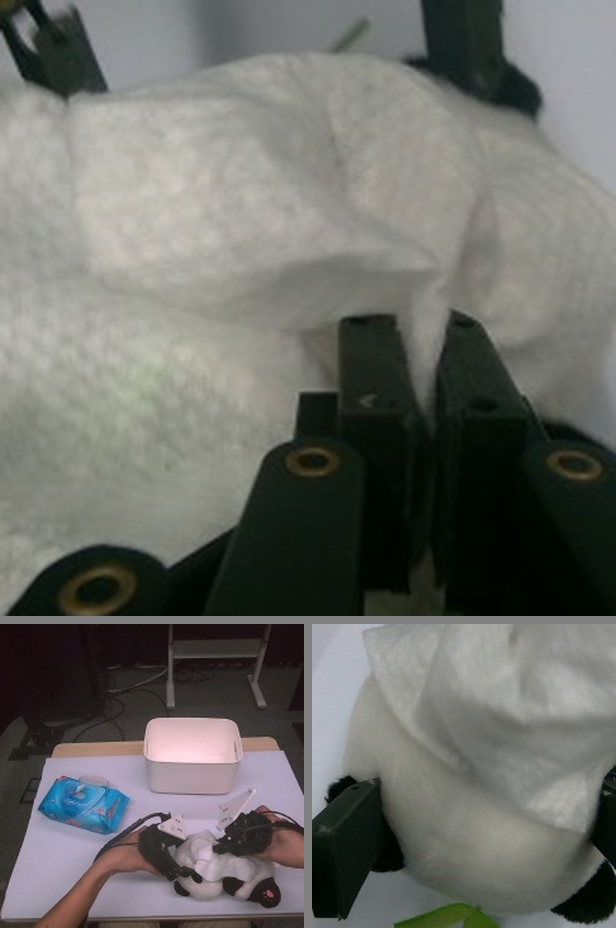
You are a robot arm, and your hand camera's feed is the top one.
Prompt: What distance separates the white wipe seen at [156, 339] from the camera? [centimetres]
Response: 11.5 cm

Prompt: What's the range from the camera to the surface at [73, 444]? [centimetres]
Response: 11.6 cm

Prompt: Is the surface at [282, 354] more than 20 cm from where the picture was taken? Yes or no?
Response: no

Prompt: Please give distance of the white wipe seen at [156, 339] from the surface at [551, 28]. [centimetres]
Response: 21.0 cm

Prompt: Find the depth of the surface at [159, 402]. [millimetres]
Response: 116 mm

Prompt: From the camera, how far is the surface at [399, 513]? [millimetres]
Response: 78 mm

